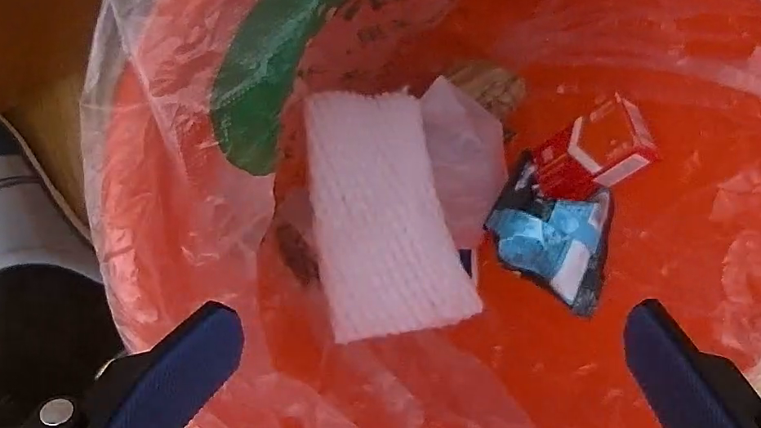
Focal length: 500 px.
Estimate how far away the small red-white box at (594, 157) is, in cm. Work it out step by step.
Real span: about 4.7 cm
Endpoints: (573, 122), (612, 186)
Span in pixels = sqrt((612 - 573)^2 + (186 - 122)^2) = 75 px
Depth = focal length * real span / span in pixels = 500 * 4.7 / 75 = 31.3 cm
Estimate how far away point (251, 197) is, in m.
0.139
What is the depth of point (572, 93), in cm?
31.4
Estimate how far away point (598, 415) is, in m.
0.217
